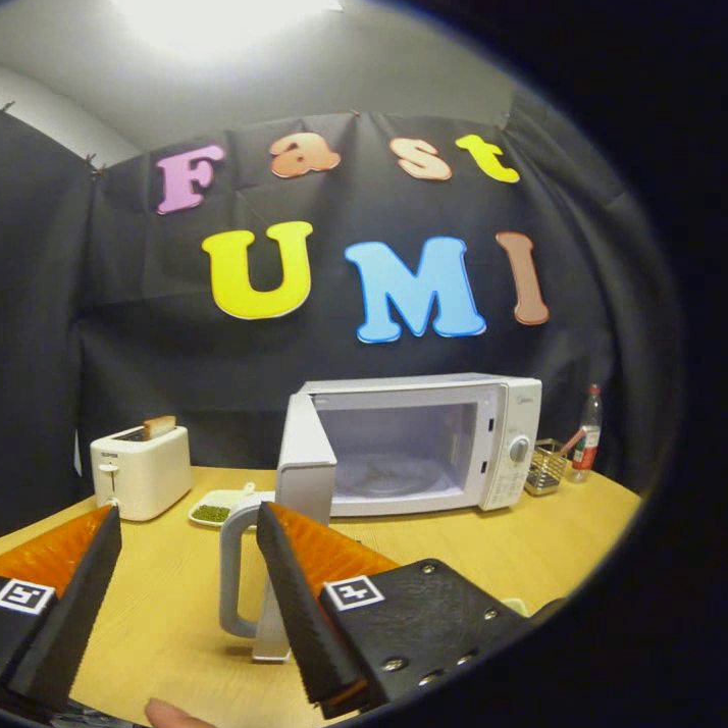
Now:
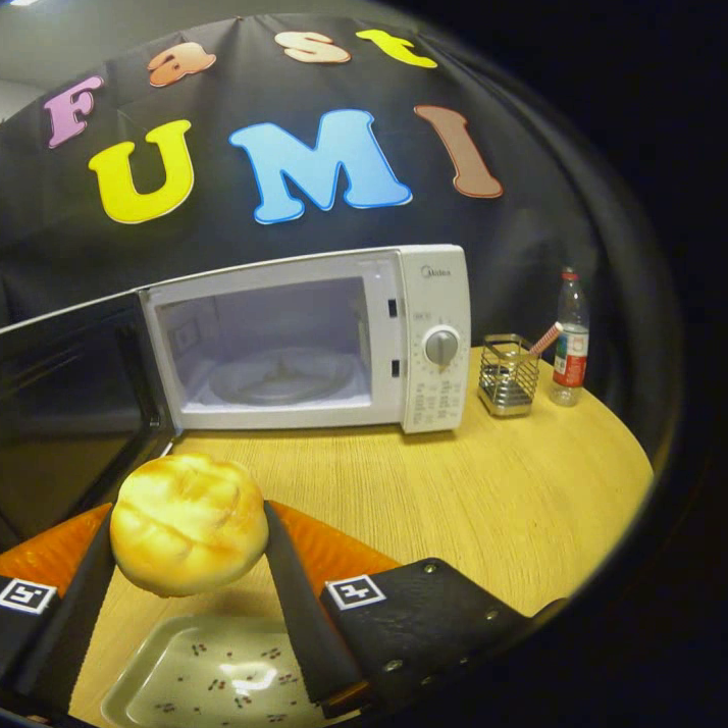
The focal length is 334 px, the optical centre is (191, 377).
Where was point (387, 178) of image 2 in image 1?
[469, 310]
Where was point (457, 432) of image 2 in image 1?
[513, 508]
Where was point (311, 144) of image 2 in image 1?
[413, 270]
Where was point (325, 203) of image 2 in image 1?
[418, 329]
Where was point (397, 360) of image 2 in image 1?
[486, 461]
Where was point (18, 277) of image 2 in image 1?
[98, 341]
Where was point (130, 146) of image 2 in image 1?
[249, 236]
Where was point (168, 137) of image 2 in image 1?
[290, 237]
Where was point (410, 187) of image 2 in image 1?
[484, 318]
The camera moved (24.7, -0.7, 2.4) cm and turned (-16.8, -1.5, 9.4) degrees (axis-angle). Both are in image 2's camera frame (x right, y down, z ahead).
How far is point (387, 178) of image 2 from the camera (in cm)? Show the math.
Same point in image 1: (469, 310)
Lens distortion: too large to triangulate
Estimated depth ≈ 47.2 cm
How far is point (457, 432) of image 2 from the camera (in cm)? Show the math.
Same point in image 1: (513, 508)
Lens distortion: too large to triangulate
Estimated depth ≈ 30.9 cm
